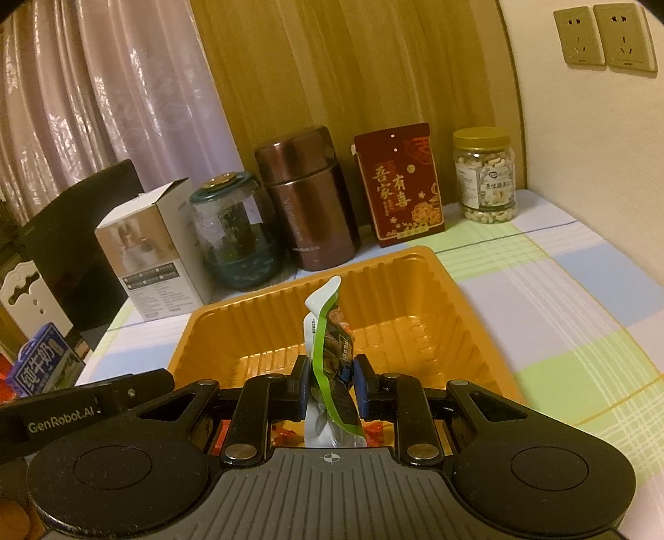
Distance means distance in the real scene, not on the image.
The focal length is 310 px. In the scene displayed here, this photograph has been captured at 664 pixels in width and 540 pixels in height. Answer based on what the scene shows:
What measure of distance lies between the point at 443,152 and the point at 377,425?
451 mm

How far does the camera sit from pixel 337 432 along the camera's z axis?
0.116 metres

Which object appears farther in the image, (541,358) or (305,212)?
(305,212)

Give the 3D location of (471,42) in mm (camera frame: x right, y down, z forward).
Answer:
(235, -409, 359)

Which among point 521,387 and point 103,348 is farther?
point 103,348

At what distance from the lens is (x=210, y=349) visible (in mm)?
322

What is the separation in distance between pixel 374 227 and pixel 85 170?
1.563 metres

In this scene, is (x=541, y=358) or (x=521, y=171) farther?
(x=521, y=171)

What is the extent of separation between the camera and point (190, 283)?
16.84 inches

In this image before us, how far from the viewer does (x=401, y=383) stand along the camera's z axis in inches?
3.54

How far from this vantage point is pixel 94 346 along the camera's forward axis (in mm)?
764

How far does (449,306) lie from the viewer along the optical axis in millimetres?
236

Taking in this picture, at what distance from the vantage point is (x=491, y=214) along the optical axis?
0.425 meters

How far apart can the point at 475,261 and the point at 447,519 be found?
1.246ft

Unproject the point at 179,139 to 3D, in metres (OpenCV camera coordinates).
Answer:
(-0.672, -0.658, 1.156)

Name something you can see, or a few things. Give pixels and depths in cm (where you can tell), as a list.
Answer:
- blue milk carton (42, 365)
- snack pouch (330, 344): 13.1 cm

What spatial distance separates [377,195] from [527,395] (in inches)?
12.34

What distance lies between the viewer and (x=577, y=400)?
0.601 feet
